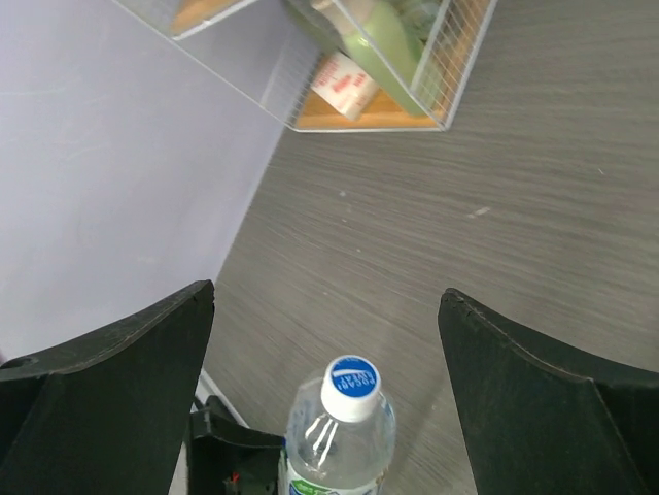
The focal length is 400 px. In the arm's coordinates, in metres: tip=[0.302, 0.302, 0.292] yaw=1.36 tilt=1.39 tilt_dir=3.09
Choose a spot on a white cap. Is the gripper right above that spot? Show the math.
White cap: pixel (351, 387)
Going straight down, the gripper lands at: (547, 378)
Offset right in the picture ~ -0.040 m
Offset up in the picture ~ -0.023 m
Picture right, in the arm's axes = (cos(yaw), sin(yaw)) = (cos(1.36), sin(1.36)) = (0.209, 0.978)
Picture up, in the arm's axes = (-sin(yaw), cos(yaw)) = (-0.978, 0.209)
Move = offset right * picture right + offset up * picture up = -0.040 * (0.209, 0.978) + (-0.023) * (-0.978, 0.209) = (0.014, -0.044) m
Goal = tip + move = (0.302, 0.302) + (0.014, -0.044) = (0.316, 0.258) m
Distance to move = sqrt(0.014**2 + (-0.044)**2) = 0.046 m
Lined up (within 0.02 m)? 0.046 >= 0.02, so no
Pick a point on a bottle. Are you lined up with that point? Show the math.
Bottle: pixel (342, 420)
Going straight down, the gripper lands at: (547, 378)
Offset right in the picture ~ -0.050 m
Offset up in the picture ~ -0.038 m
Picture right, in the arm's axes = (cos(yaw), sin(yaw)) = (cos(1.36), sin(1.36)) = (0.209, 0.978)
Picture up, in the arm's axes = (-sin(yaw), cos(yaw)) = (-0.978, 0.209)
Move = offset right * picture right + offset up * picture up = -0.050 * (0.209, 0.978) + (-0.038) * (-0.978, 0.209) = (0.027, -0.057) m
Goal = tip + move = (0.302, 0.302) + (0.027, -0.057) = (0.329, 0.245) m
Distance to move = sqrt(0.027**2 + (-0.057)**2) = 0.063 m
Lined up (within 0.02 m)? 0.063 >= 0.02, so no
